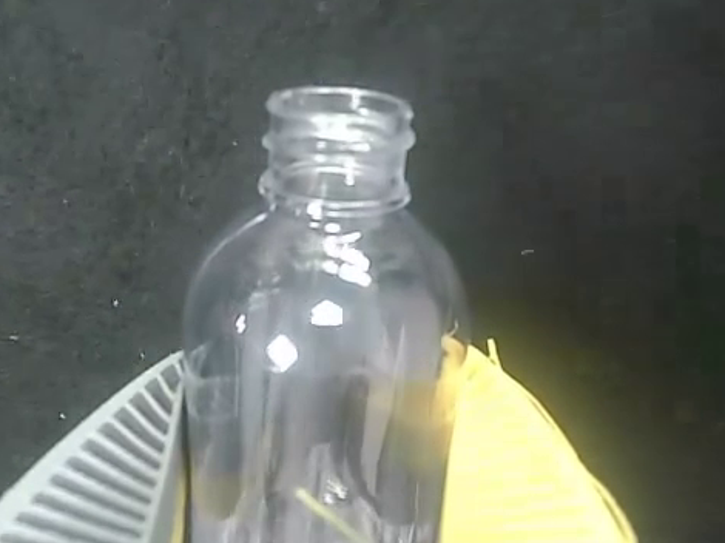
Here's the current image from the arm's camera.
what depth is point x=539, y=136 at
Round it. 17 centimeters
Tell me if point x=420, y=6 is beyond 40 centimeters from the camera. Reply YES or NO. NO
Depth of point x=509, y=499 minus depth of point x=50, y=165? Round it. -8 centimeters
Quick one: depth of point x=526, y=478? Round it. 10 centimeters
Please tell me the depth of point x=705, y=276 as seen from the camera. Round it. 18 centimeters
